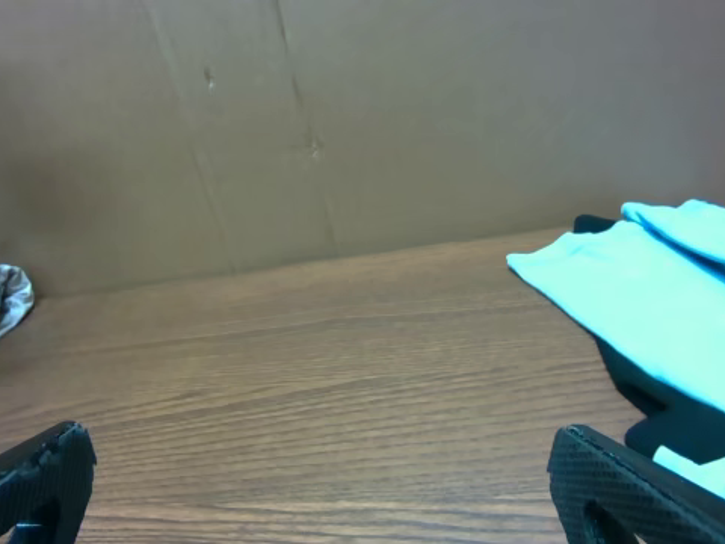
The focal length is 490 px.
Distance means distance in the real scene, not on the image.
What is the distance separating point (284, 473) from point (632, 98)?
53.3 centimetres

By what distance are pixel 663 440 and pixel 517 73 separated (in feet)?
1.36

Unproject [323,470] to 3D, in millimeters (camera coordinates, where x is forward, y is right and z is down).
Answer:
(333, -27, 136)

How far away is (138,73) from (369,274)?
0.37 metres

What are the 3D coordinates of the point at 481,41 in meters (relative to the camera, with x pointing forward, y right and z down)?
(0.541, 0.127, -0.250)

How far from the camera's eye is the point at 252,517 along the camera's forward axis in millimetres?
308

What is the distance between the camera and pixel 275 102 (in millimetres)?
575

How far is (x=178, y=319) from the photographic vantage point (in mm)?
572

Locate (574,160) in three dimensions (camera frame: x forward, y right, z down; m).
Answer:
(0.596, 0.247, -0.130)

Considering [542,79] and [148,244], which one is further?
[148,244]

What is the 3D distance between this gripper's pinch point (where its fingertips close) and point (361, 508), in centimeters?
23.6

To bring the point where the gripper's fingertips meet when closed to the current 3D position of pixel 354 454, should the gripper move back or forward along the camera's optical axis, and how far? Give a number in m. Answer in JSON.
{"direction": "forward", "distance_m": 0.248}

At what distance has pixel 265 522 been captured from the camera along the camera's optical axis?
0.30 meters

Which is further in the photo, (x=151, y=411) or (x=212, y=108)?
(x=212, y=108)

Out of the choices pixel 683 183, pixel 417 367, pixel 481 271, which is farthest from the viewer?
pixel 683 183

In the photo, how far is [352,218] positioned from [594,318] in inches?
12.42

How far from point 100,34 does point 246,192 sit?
0.25 metres

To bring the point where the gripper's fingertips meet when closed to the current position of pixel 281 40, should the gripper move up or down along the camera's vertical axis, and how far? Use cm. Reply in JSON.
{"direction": "up", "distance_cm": 29.6}

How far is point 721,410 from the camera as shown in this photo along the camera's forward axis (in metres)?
0.30

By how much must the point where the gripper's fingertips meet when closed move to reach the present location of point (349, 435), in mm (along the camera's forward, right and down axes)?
(265, -2, 85)

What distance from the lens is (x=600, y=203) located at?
2.022 feet

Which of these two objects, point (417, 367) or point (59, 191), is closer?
point (417, 367)

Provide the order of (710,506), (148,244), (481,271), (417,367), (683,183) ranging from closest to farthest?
(710,506)
(417,367)
(481,271)
(683,183)
(148,244)

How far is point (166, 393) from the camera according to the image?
44.2 centimetres

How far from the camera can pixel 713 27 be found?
1.741 ft

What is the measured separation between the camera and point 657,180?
60.2 centimetres

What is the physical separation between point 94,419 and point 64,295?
0.36 m
